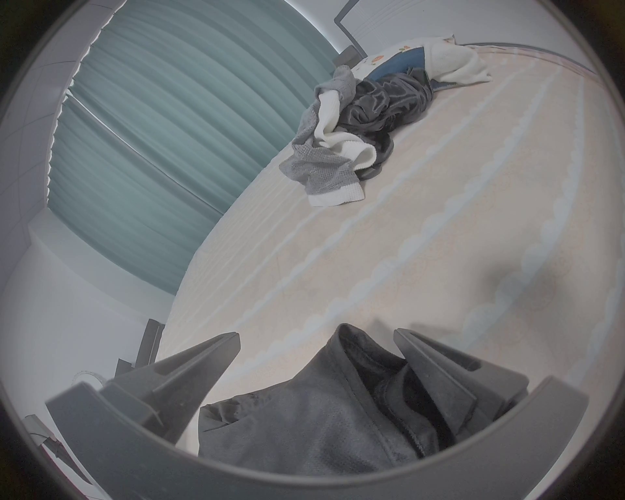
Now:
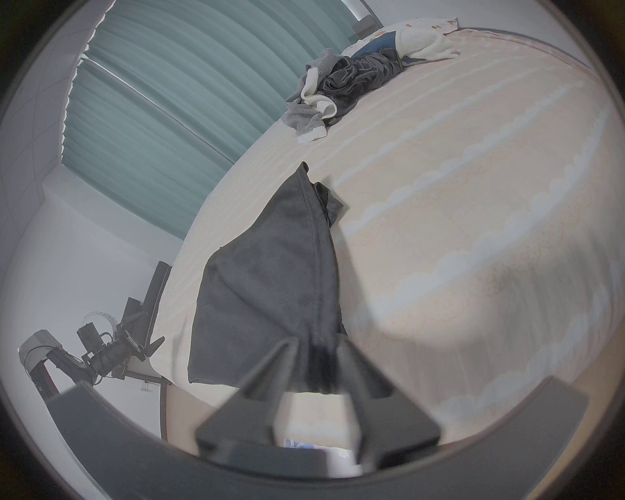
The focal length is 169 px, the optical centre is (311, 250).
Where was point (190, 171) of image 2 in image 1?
[177, 223]
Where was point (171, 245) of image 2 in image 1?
[161, 301]
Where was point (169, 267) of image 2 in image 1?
[160, 325]
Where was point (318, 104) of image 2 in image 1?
[344, 147]
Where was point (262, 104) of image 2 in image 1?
[249, 149]
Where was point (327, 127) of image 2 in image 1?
[362, 183]
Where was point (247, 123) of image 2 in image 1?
[234, 171]
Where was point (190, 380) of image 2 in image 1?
out of view
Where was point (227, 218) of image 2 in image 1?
[218, 312]
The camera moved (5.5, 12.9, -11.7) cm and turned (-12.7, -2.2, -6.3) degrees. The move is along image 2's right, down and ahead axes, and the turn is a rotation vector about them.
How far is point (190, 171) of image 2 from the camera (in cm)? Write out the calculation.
Same point in image 1: (177, 223)
Lens distortion: too large to triangulate
Depth by eye ~ 149.0 cm
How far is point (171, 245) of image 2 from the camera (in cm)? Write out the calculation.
Same point in image 1: (161, 301)
Lens distortion: too large to triangulate
Depth by eye ~ 208.5 cm
